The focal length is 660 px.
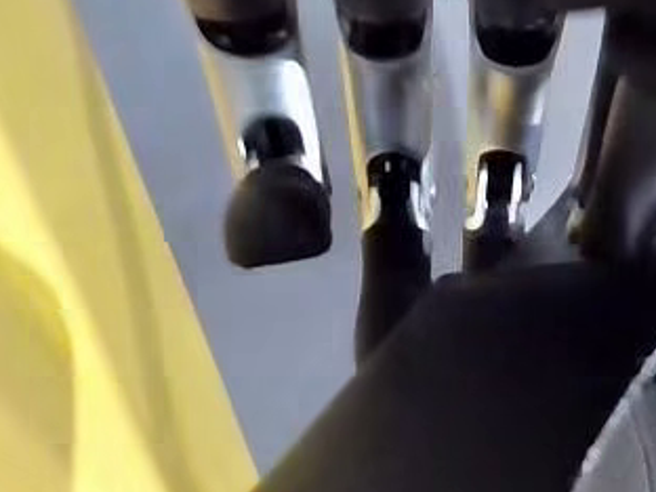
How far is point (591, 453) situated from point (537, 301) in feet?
0.081

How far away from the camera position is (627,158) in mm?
88

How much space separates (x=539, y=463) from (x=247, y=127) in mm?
86

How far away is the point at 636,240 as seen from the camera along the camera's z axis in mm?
91

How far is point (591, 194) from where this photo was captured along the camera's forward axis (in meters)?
0.095

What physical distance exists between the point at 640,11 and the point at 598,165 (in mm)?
41

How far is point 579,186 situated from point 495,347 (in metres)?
0.035

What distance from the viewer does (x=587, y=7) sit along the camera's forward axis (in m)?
0.060

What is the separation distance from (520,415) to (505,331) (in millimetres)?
14

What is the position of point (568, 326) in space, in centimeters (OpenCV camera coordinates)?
(3.0, 1.0, 7.8)

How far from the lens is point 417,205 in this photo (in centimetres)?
14.5

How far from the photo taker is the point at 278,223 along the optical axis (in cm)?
12.2

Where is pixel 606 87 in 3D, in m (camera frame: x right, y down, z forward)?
(0.037, -0.021, 0.089)

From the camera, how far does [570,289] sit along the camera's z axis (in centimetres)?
8.4

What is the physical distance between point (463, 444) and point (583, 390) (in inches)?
0.61

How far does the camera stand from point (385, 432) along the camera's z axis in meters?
0.074

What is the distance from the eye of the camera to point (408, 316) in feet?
0.302

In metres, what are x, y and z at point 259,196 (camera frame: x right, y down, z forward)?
(-0.011, -0.008, 0.124)
